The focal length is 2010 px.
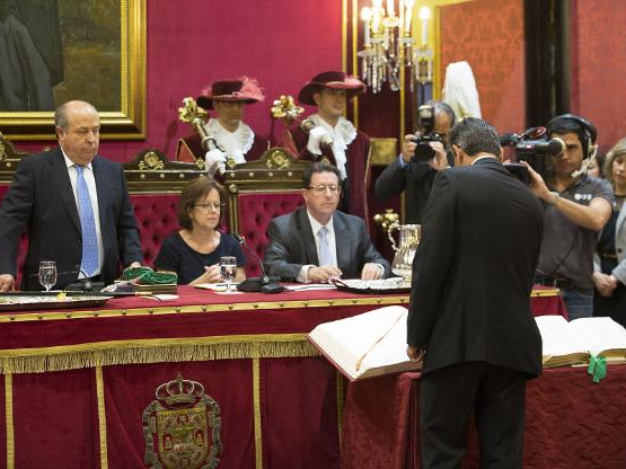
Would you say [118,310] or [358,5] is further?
[358,5]

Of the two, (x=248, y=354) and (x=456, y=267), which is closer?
(x=456, y=267)

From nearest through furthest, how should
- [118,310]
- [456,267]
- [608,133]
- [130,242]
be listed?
[456,267] → [118,310] → [130,242] → [608,133]

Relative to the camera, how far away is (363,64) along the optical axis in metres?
14.5

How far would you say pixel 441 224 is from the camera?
6194 mm

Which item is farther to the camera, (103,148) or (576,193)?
(103,148)

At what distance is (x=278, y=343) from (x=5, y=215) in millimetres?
1847

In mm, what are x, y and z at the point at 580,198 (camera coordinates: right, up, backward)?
(1320, 175, -9930)

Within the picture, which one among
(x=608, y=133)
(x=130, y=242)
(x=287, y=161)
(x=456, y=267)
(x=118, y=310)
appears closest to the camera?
(x=456, y=267)

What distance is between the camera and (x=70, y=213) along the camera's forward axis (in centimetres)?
946

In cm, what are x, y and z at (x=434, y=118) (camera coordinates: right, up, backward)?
(75, 71, -1230)

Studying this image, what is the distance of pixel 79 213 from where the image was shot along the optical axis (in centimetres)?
955

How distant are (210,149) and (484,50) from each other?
371 cm

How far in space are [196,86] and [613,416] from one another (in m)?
7.54

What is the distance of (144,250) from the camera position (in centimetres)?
1219

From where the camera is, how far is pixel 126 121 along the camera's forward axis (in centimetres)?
1379

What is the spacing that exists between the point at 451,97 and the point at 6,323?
24.3 ft

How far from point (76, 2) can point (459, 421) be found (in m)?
7.68

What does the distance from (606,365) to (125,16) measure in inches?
283

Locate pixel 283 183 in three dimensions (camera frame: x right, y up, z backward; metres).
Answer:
(-0.18, 0.32, -12.54)

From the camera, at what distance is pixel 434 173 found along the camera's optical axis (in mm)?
11911

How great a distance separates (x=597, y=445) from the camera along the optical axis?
7147mm

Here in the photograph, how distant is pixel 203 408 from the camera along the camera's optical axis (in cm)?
795
